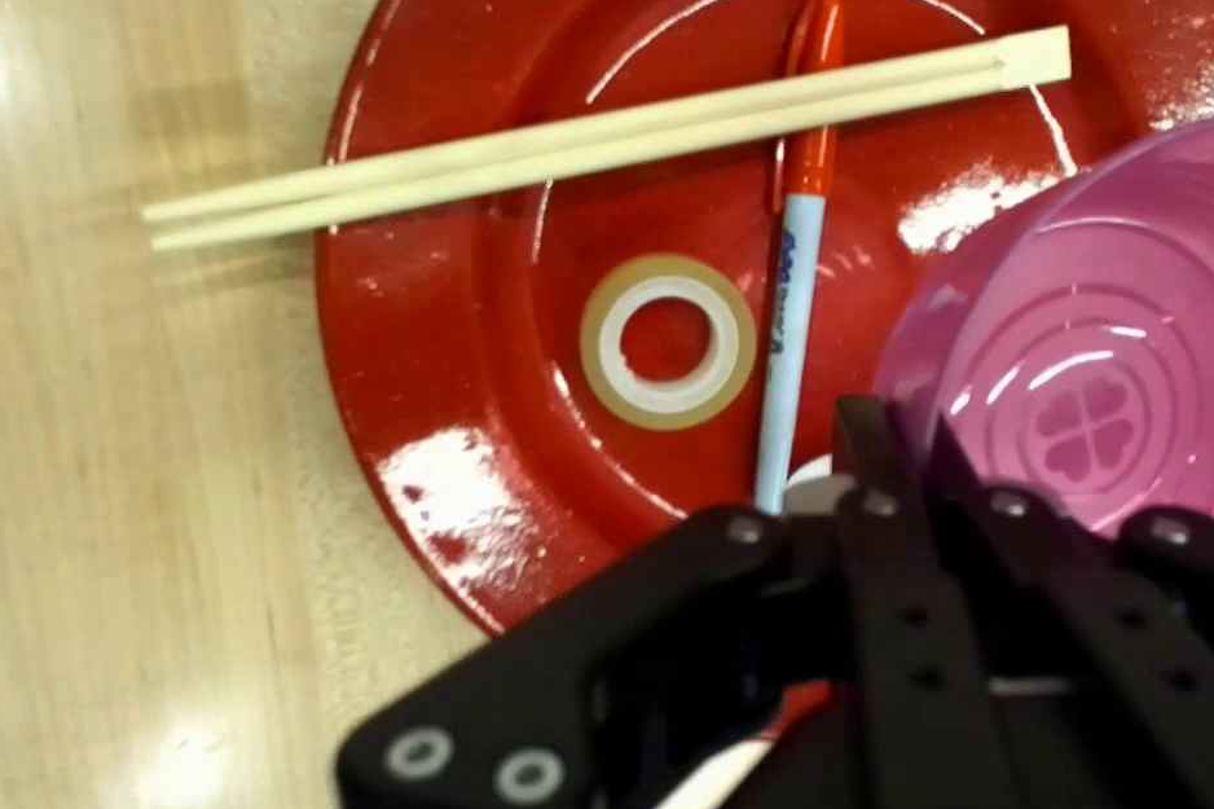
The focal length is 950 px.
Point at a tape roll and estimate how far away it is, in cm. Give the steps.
Location: (664, 407)
Edge pixels: (668, 254), (668, 430)
Size in the image = 430 - 254 = 176 px
Real size: about 4.7 cm
Depth = focal length * real size / size in the image = 950 * 4.7 / 176 = 25.4 cm
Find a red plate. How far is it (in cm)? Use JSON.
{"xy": [572, 5], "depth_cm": 22.9}
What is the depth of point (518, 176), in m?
0.223
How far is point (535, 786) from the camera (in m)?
0.085
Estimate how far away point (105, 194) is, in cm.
22.3
